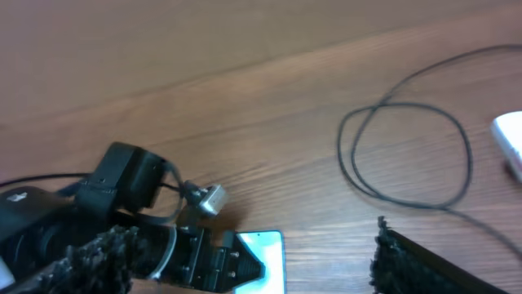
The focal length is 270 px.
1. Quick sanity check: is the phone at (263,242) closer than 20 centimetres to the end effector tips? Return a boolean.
false
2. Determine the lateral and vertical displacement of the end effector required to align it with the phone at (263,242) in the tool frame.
right 0.6 centimetres, then down 23.1 centimetres
